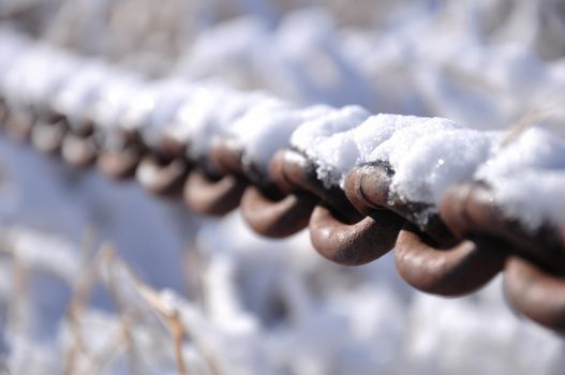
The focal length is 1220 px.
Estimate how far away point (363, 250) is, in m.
0.342
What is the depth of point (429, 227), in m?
0.319
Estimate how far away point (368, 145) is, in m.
0.350
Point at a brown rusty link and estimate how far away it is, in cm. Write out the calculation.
Location: (428, 248)
Edges: (348, 174), (477, 287)
Span in pixels = sqrt((477 - 348)^2 + (287 - 174)^2) = 171 px
Physical span: about 4.5 cm
Depth = focal length * physical span / span in pixels = 1220 * 4.5 / 171 = 32.1 cm
